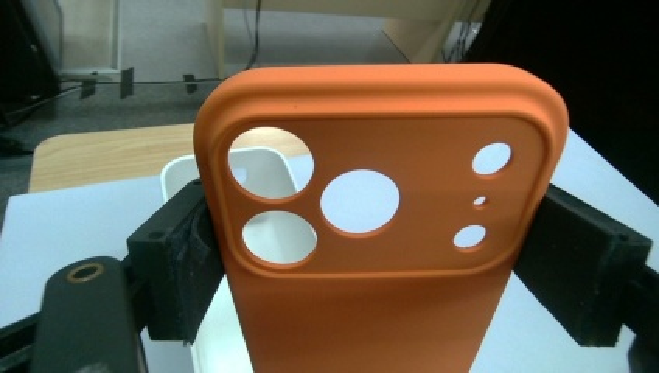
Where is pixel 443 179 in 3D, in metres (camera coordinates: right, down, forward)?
(0.024, -0.002, 0.072)

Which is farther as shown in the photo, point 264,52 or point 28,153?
point 264,52

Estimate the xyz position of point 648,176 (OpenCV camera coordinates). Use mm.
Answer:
(903, -29, 946)

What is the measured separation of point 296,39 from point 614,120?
1569mm

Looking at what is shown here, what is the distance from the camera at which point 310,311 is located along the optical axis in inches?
3.56

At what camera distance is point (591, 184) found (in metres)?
0.51

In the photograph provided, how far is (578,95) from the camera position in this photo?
1144mm

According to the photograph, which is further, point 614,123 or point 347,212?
point 614,123

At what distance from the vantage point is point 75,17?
5.583 feet

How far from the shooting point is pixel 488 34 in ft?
4.64

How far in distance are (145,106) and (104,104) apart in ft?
0.49

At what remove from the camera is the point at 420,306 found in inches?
3.55

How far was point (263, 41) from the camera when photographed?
6.224 feet

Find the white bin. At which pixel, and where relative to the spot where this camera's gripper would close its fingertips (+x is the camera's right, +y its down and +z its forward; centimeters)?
(182, 165), offset (-12.5, -2.4, 15.1)

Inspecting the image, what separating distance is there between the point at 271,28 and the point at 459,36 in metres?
1.10

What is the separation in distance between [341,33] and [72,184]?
6.704 ft

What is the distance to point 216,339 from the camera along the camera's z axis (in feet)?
0.93

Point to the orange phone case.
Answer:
[381, 233]

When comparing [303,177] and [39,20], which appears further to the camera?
[39,20]
